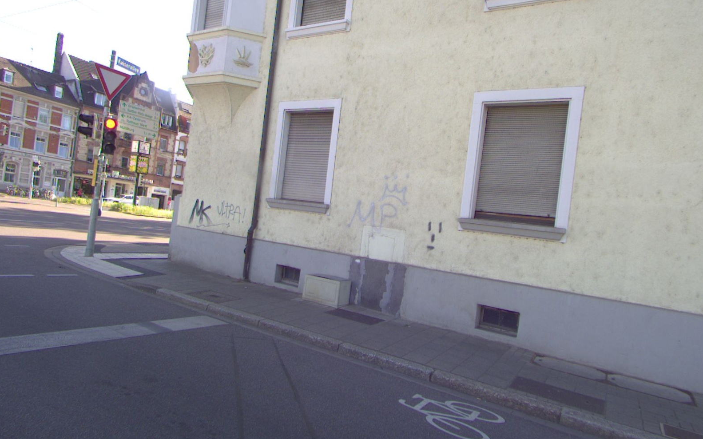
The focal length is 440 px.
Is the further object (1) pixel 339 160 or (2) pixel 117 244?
(2) pixel 117 244

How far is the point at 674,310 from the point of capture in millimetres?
5357

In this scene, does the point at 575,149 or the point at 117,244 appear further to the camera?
the point at 117,244

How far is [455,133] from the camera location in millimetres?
6958

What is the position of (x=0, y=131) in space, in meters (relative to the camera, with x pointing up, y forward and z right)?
(7.59, 39.78, -31.54)

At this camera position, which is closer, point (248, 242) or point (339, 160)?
point (339, 160)

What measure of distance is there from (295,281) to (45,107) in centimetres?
5718

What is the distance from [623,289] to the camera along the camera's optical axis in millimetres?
5635

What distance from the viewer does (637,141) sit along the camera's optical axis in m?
5.70

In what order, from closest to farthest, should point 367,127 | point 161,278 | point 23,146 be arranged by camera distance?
point 367,127
point 161,278
point 23,146

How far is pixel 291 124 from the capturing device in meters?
8.99

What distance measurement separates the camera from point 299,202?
8669 millimetres

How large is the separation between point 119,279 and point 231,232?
91.0 inches

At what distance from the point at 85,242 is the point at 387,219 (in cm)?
1048

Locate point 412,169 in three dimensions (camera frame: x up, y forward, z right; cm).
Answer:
(80, 733, 102)

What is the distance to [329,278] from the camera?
7779 millimetres

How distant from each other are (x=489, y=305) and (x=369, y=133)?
347cm

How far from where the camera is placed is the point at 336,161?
814cm

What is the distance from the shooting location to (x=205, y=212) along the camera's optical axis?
9.92 metres

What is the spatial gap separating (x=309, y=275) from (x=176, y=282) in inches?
99.0

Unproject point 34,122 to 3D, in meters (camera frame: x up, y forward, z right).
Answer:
(10.79, 51.11, -36.57)

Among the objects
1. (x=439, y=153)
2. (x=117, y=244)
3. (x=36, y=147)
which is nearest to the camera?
(x=439, y=153)

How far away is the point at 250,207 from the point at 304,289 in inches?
91.3
